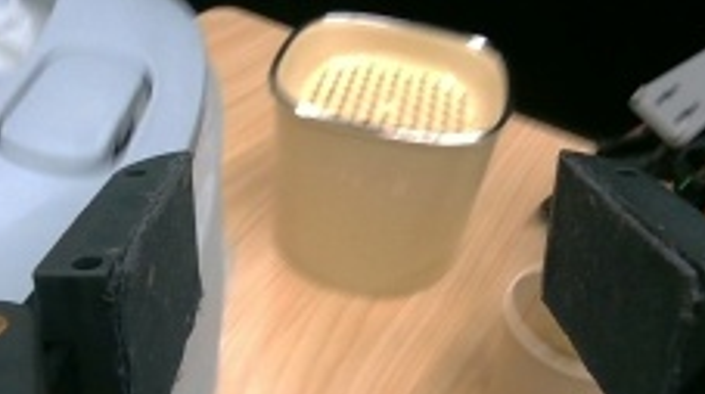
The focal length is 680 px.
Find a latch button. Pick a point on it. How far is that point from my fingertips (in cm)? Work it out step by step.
Where the fingertips would meet: pixel (359, 191), depth ≈ 10.8 cm
Latch button: pixel (63, 103), depth ≈ 12.6 cm
Forward = object depth − fingertip depth = 12.6 − 10.8 = 1.8 cm
Right of the fingertips ≈ -5.5 cm
Down from the fingertips ≈ -1.7 cm
Total distance = √(forward² + right² + down²) = √(1.8² + (-5.5)² + (-1.7)²) = 6.0 cm
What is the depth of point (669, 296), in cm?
7.8
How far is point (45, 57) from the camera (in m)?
0.136
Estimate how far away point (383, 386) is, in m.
0.393
